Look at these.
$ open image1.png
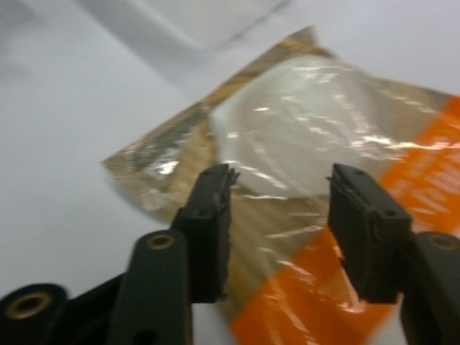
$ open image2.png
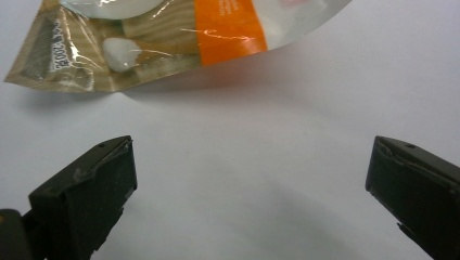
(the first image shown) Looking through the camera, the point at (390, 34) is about 21.1 cm away.
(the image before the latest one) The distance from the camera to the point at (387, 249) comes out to 6.9 cm.
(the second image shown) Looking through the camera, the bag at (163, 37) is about 14.1 cm away.
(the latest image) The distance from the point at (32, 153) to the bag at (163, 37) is 10.1 cm.
